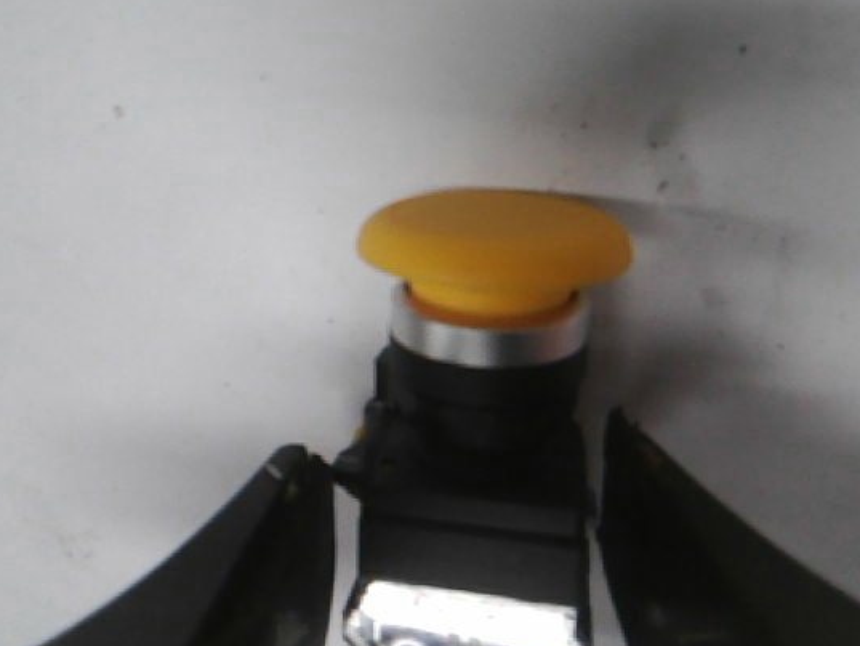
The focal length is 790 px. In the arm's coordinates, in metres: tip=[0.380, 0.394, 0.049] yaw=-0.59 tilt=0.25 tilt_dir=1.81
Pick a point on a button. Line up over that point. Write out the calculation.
Button: pixel (484, 448)
Going straight down, the gripper lands at: (466, 499)
Offset right in the image ≈ 0.004 m
Offset up in the image ≈ 0.011 m
Image right, in the arm's axes = (cos(yaw), sin(yaw)) = (cos(-0.59), sin(-0.59)) = (0.831, -0.556)
Image up, in the arm's axes = (-sin(yaw), cos(yaw)) = (0.556, 0.831)
Move = offset right × image right + offset up × image up = 0.004 × (0.831, -0.556) + 0.011 × (0.556, 0.831) = (0.009, 0.007) m
Target = tip + move = (0.380, 0.394) + (0.009, 0.007) = (0.389, 0.401) m
Length of the move = √(0.009² + 0.007²) = 0.011 m
Lined up before moving (within 0.02 m)? 0.011 < 0.02, so yes
